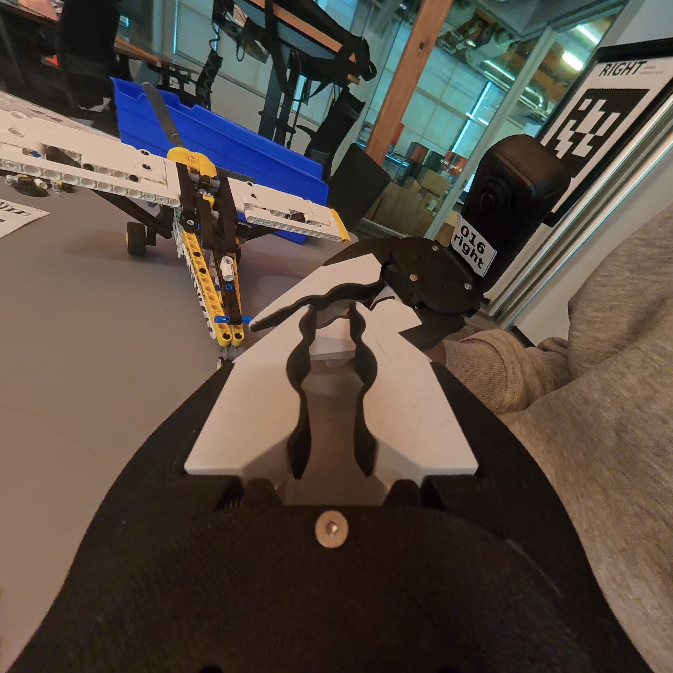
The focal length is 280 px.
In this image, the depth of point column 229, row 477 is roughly 62mm.
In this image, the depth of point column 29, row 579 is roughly 104mm.
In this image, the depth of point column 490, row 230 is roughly 174mm.
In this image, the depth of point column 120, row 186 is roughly 186mm.
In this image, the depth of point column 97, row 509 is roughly 126mm.
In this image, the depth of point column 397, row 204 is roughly 4312mm.
